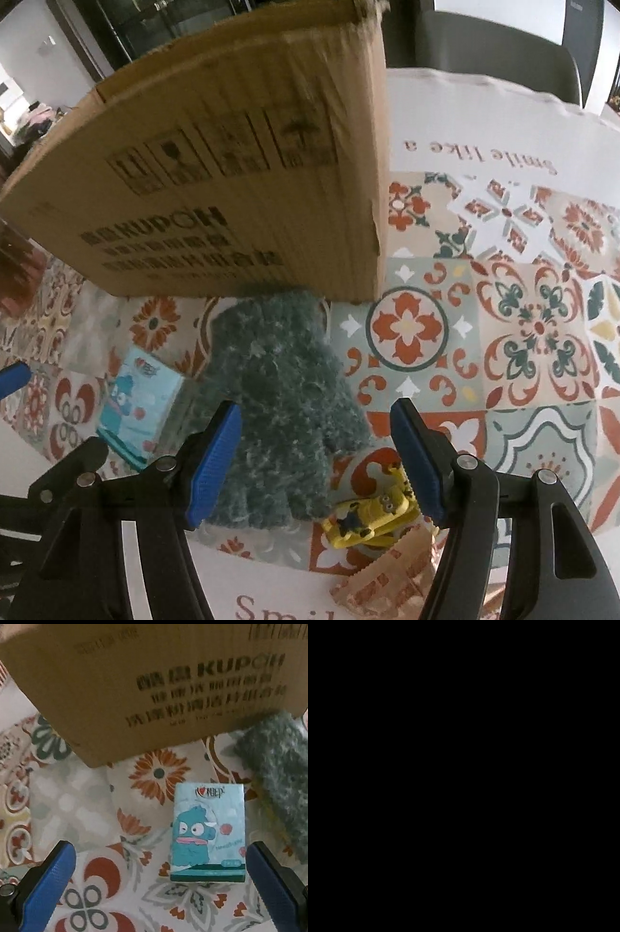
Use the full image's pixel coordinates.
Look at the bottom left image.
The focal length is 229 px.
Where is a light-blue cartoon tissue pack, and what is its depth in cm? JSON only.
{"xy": [207, 831], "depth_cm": 15.1}
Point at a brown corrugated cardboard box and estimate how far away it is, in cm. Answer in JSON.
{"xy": [174, 652], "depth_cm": 11.2}
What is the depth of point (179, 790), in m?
0.17
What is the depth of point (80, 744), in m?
0.17
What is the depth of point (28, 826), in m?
0.20
